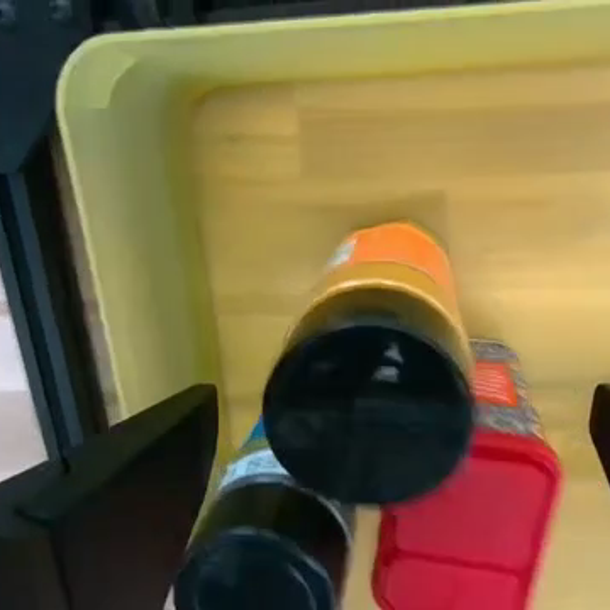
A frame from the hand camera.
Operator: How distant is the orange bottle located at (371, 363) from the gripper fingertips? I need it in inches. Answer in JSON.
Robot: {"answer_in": 0.5}
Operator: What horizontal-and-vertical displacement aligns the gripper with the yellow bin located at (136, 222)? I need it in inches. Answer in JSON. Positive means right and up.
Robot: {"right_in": -3.2, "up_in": 0.8}
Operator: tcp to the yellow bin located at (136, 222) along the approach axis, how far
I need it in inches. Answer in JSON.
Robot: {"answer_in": 3.1}
